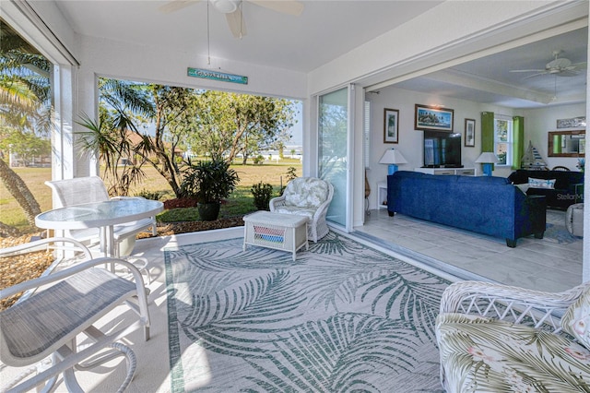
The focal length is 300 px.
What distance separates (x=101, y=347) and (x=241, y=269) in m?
1.76

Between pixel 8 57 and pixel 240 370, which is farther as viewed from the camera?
pixel 8 57

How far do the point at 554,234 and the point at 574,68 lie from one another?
258cm

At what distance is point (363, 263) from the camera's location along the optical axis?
332 centimetres

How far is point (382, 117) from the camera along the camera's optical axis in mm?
6156

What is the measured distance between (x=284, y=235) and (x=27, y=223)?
261cm

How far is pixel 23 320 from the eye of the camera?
1339mm

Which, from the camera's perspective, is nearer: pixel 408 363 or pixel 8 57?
pixel 408 363

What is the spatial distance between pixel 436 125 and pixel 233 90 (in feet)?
15.9

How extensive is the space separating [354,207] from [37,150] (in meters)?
4.06

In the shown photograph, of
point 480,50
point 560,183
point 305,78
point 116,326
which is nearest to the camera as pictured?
point 116,326

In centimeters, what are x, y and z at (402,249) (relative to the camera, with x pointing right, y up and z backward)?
(134, -66, -369)

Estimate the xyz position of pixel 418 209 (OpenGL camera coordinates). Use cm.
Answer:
(208, -22, -496)

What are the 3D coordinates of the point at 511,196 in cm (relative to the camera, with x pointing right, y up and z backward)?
(260, 1, -355)

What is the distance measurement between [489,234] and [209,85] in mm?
4485

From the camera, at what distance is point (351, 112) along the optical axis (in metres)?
4.49

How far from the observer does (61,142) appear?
3357 millimetres

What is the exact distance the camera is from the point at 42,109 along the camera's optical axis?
307 centimetres

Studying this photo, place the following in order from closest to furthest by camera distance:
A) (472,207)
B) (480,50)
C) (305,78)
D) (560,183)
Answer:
(480,50), (472,207), (305,78), (560,183)

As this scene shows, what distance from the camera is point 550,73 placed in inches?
185

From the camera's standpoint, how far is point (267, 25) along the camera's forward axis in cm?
337

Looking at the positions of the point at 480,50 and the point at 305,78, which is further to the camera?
the point at 305,78

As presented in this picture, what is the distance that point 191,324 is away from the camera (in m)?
2.11
